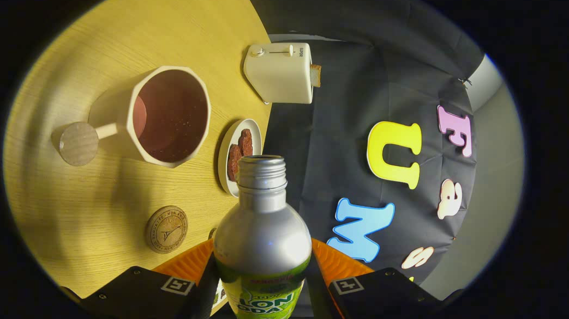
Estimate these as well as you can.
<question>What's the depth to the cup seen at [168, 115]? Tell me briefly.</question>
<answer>Measured from the camera, the cup seen at [168, 115] is 5.4 in away.</answer>
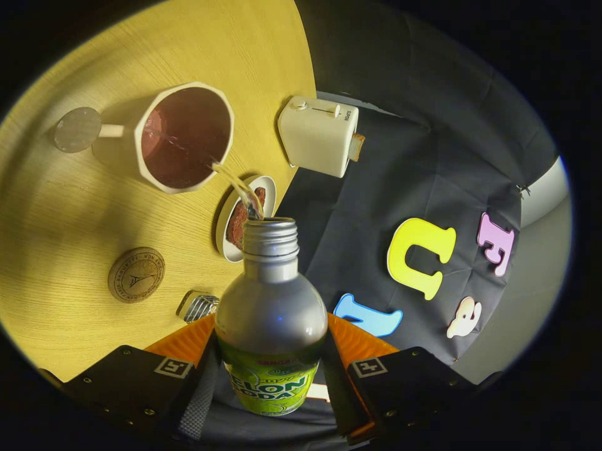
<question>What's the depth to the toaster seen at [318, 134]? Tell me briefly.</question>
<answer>Measured from the camera, the toaster seen at [318, 134] is 15.2 in away.</answer>
